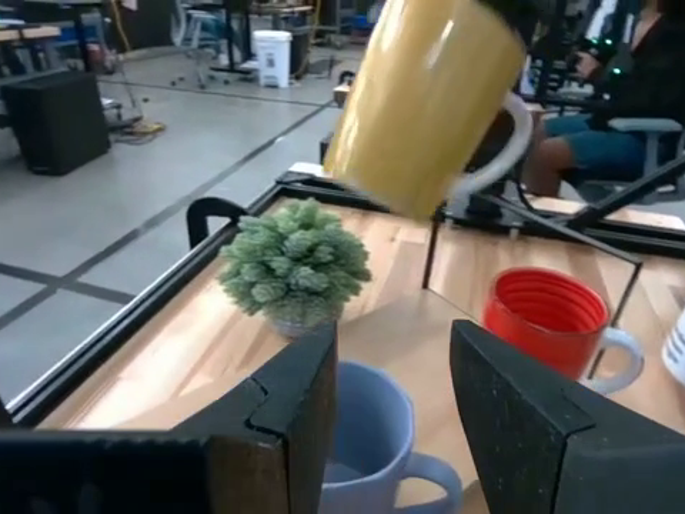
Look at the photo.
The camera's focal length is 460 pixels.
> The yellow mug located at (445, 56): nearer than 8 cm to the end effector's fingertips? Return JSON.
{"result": false}
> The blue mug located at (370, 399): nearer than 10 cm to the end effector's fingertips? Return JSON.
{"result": false}
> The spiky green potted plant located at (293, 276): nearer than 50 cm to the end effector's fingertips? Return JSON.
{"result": true}
